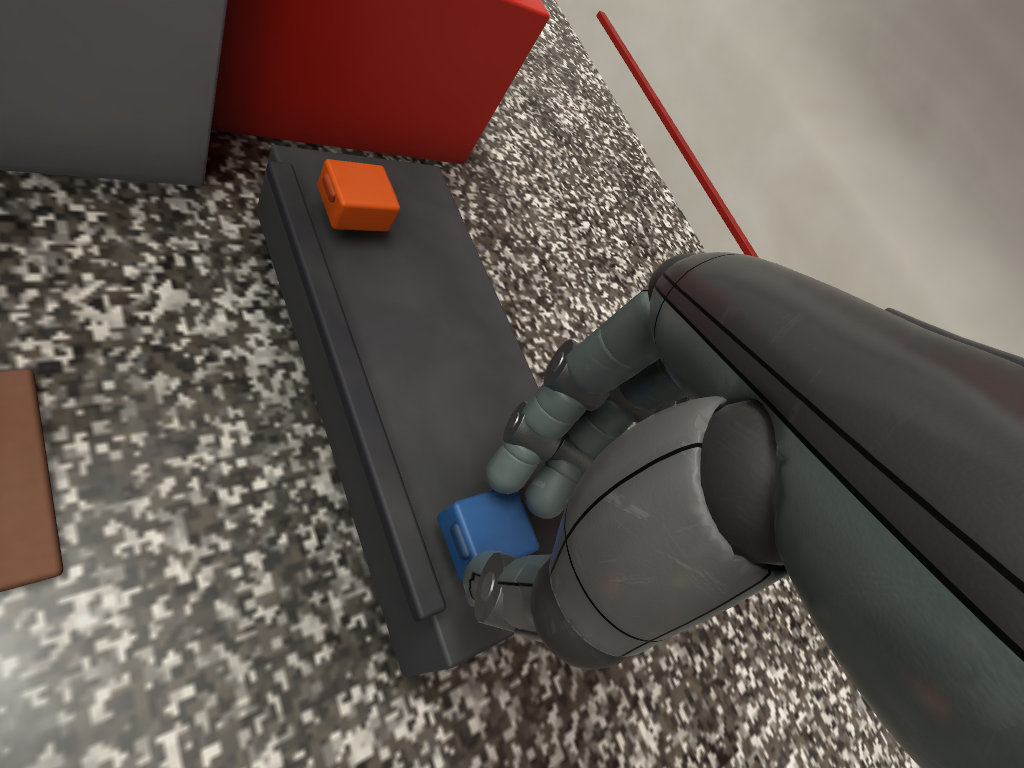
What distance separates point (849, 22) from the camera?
1.329m

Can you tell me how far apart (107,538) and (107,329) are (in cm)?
9.8

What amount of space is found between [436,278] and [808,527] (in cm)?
24.8

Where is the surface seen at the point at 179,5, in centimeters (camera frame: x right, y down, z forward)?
(-14.0, -15.9, 23.0)

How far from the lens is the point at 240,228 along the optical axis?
31.6 cm

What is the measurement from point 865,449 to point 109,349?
0.293 meters

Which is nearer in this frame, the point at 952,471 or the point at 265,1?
the point at 952,471

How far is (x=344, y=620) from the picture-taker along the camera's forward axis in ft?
0.813

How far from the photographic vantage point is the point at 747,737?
33.1 cm

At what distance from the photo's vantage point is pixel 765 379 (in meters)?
0.085

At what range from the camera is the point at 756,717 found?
34.2cm

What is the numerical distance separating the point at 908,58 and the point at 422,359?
155.2 centimetres

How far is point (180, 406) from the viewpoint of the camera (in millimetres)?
254

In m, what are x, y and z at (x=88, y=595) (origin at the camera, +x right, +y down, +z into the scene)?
(-0.160, 0.080, 0.207)

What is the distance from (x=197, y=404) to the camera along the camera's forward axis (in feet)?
0.849

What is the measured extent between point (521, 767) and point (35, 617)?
209mm

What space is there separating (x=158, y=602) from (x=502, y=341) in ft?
0.626

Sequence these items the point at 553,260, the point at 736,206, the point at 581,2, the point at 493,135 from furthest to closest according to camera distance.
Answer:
the point at 581,2 → the point at 736,206 → the point at 493,135 → the point at 553,260

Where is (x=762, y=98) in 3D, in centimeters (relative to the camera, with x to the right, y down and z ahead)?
(69.0, -78.7, 151.0)

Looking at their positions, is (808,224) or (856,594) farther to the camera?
(808,224)

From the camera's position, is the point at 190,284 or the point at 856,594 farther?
the point at 190,284

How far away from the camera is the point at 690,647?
0.341m

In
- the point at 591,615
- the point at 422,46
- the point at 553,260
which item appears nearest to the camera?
the point at 591,615
